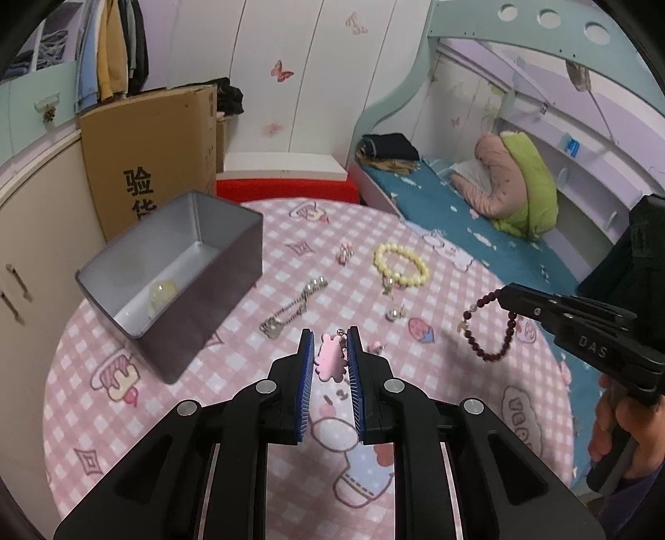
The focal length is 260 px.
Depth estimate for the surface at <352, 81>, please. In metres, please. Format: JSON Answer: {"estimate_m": 1.158}
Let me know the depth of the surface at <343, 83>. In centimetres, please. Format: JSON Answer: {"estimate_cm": 116.1}
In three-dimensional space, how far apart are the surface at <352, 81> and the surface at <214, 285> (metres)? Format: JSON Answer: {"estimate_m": 1.512}
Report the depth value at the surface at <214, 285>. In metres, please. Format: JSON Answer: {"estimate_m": 0.174}
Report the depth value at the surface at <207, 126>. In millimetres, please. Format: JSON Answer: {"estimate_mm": 675}
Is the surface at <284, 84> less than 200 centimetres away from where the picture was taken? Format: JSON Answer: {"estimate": true}
